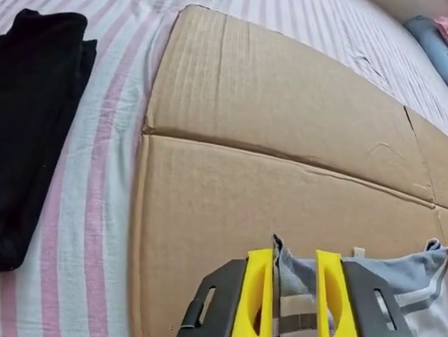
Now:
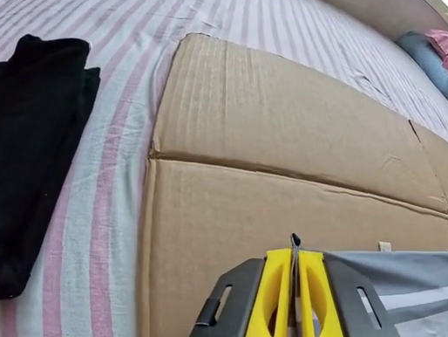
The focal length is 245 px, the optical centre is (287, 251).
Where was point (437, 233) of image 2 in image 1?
[417, 221]
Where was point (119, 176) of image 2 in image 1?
[113, 150]
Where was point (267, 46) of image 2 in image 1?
[267, 22]
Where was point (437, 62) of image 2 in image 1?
[443, 50]
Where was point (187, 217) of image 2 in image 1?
[177, 193]
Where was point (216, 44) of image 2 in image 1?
[215, 18]
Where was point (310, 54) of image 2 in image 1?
[311, 31]
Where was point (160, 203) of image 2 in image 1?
[152, 179]
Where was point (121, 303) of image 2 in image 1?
[114, 272]
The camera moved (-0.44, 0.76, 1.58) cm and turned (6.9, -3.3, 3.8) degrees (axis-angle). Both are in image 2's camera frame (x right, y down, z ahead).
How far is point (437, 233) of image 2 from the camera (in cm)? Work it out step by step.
In image 1: (417, 221)
Lens distortion: too large to triangulate
Depth ≈ 36.8 cm
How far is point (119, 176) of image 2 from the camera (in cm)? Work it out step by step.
In image 1: (113, 150)
Lens distortion: too large to triangulate
Depth ≈ 17.7 cm
